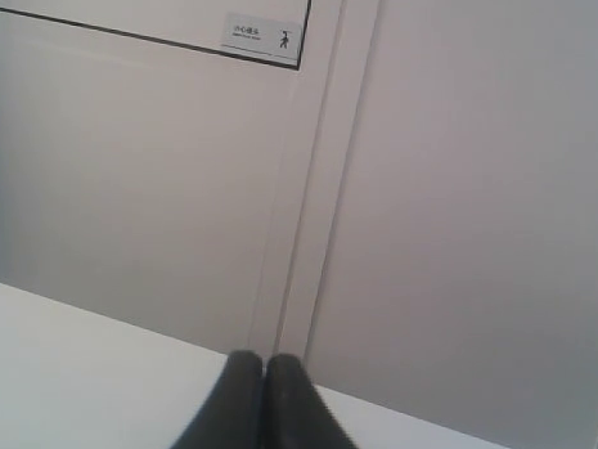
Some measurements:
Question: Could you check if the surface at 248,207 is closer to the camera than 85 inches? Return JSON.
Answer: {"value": true}

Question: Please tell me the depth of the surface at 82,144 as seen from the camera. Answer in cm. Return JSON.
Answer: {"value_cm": 127.2}

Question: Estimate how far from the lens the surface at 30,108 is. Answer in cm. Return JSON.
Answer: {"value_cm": 129.0}

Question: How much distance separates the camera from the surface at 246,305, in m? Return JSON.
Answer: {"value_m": 1.254}

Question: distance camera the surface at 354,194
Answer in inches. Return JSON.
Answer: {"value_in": 44.6}

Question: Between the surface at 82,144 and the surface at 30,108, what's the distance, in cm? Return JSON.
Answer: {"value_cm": 14.0}

